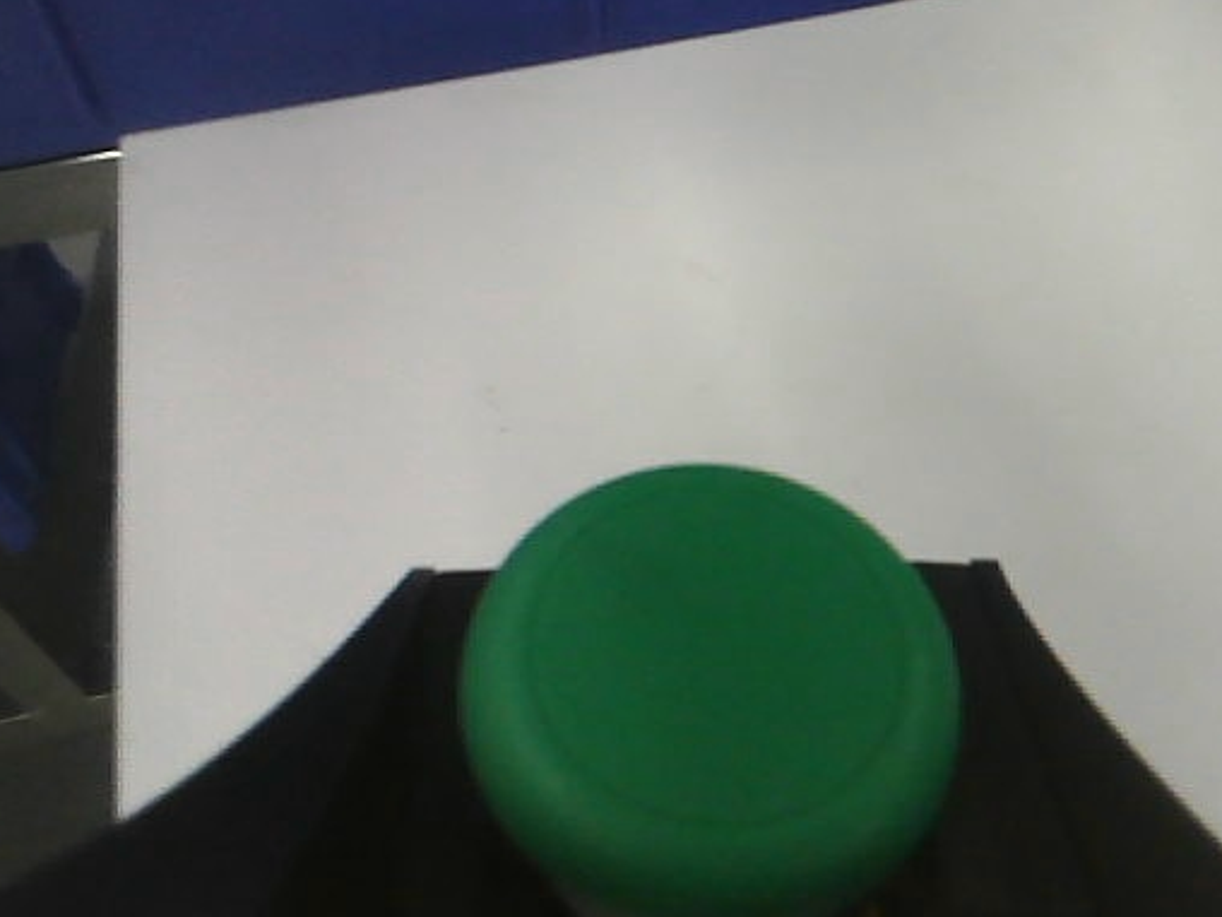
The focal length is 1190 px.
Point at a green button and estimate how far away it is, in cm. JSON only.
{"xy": [713, 696], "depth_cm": 8.4}
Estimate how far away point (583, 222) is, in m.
0.362
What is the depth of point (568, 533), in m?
0.097
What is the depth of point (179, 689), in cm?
26.9
